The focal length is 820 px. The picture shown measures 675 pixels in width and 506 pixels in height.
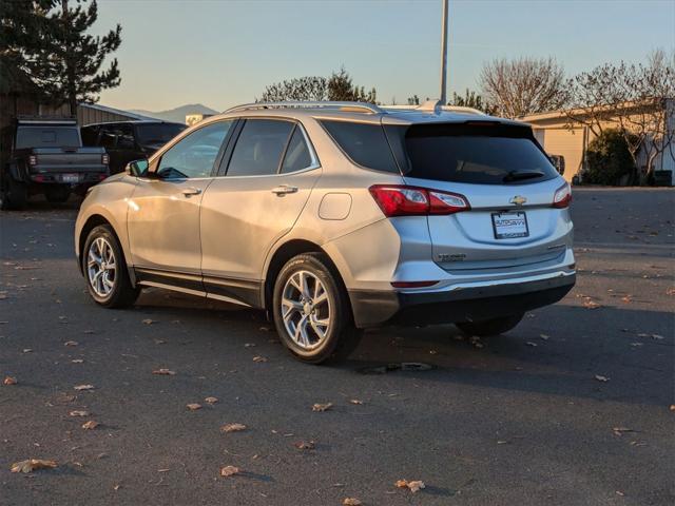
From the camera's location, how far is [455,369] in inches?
224

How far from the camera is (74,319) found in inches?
280

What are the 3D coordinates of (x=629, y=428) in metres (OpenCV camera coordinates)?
(1.61, 0.97, 4.53)

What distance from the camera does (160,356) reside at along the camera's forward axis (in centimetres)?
589

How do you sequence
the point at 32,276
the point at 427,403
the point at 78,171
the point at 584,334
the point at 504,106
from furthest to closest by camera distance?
the point at 504,106, the point at 78,171, the point at 32,276, the point at 584,334, the point at 427,403

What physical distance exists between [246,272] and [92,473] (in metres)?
2.53

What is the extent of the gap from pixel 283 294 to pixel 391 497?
8.11 ft

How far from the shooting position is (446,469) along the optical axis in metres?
3.89

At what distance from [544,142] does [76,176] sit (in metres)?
32.4

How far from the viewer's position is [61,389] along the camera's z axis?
199 inches

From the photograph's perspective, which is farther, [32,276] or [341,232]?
[32,276]

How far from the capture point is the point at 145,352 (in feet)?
19.7

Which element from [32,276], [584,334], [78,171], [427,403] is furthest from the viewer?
[78,171]

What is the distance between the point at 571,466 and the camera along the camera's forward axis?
397 cm

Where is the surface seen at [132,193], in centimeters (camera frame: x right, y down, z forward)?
(-182, -53, 729)

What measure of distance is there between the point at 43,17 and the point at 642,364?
2280 cm

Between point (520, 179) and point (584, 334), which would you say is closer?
point (520, 179)

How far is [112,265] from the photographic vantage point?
24.7 ft

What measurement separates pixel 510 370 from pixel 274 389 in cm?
170

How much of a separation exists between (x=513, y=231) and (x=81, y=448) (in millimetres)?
3014

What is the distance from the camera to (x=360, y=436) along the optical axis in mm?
4312

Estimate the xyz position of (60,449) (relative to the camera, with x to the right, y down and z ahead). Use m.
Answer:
(-1.37, 0.97, 4.06)

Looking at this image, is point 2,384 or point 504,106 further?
point 504,106
